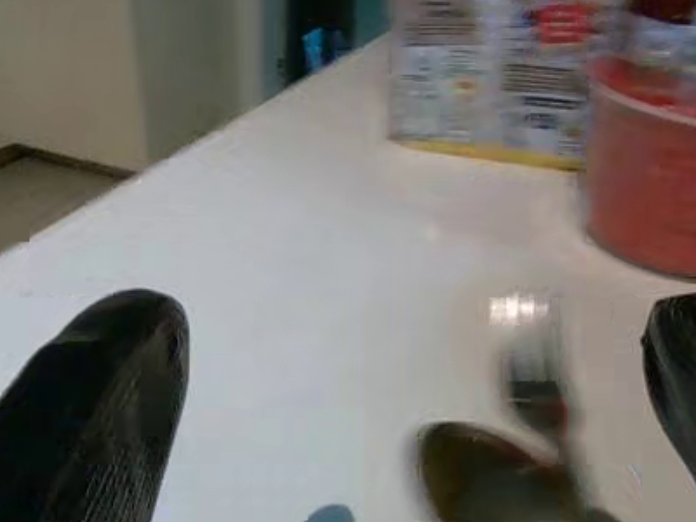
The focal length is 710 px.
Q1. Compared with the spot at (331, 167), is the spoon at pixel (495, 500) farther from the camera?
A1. nope

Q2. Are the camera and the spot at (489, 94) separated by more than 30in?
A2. nope

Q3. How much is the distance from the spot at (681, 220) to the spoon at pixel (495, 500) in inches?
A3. 6.9in

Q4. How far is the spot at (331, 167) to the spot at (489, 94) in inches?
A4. 4.2in

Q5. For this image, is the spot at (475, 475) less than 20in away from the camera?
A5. yep

